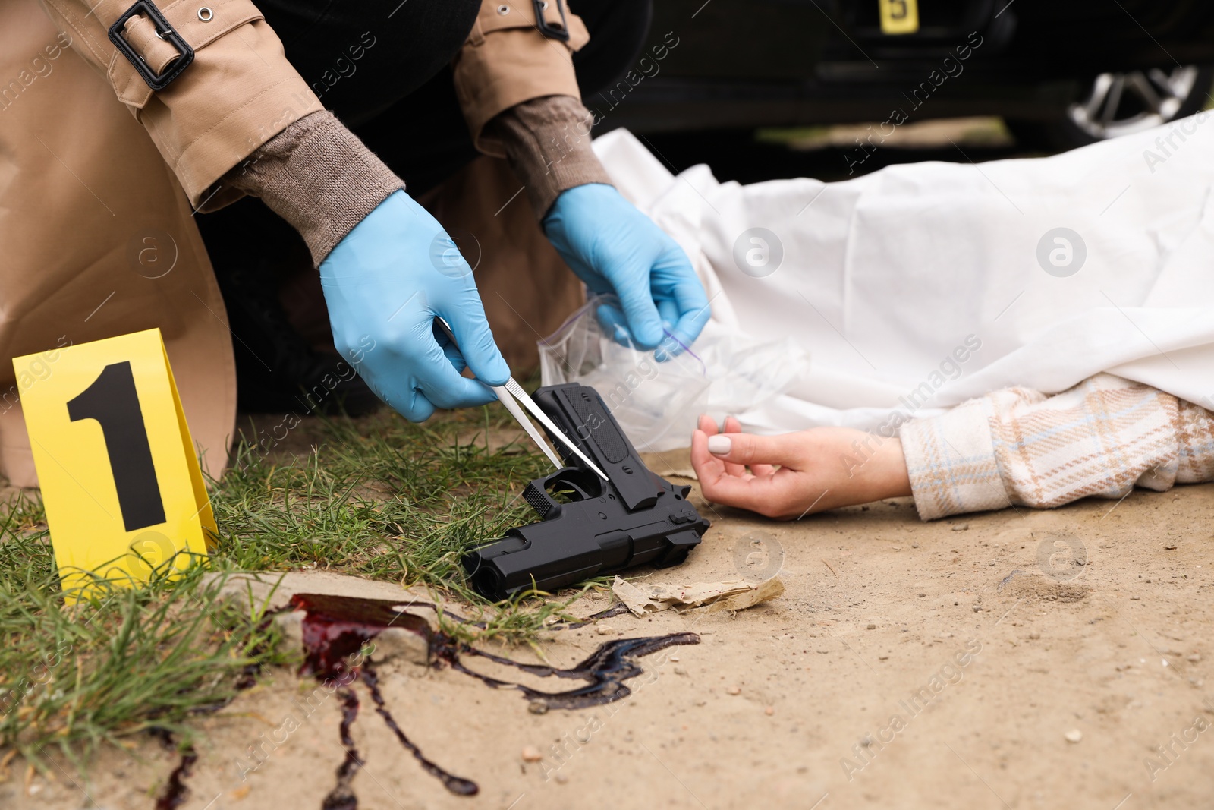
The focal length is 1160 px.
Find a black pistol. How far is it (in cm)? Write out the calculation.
Position in the image: (588, 512)
Edges: (489, 597), (641, 463)
Size in the image = √((641 - 489)² + (597 - 463)²) = 203 px
True size ≈ 13.5 cm
Depth = focal length · true size / size in the image = 1160 · 13.5 / 203 = 77.1 cm
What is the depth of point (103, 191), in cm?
85.7
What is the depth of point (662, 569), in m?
0.793
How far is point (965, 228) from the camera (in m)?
0.954
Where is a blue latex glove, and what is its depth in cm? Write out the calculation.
Position in the image: (406, 310)
Edges: (364, 218), (454, 407)
Size in the image = √((454 - 364)² + (407 - 218)²) = 209 px
True size ≈ 14.4 cm
Depth = focal length · true size / size in the image = 1160 · 14.4 / 209 = 79.9 cm
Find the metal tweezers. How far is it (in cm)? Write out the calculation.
Position in the image: (521, 418)
Edges: (435, 321), (606, 480)
Size in the image = √((606 - 435)² + (480 - 321)²) = 233 px
True size ≈ 16.6 cm
Depth = focal length · true size / size in the image = 1160 · 16.6 / 233 = 82.6 cm
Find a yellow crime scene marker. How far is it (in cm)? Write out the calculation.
Position in the image: (114, 461)
Edges: (85, 344), (143, 579)
Size in the image = √((143 - 85)² + (579 - 344)²) = 242 px
True size ≈ 15.0 cm
Depth = focal length · true size / size in the image = 1160 · 15.0 / 242 = 71.9 cm
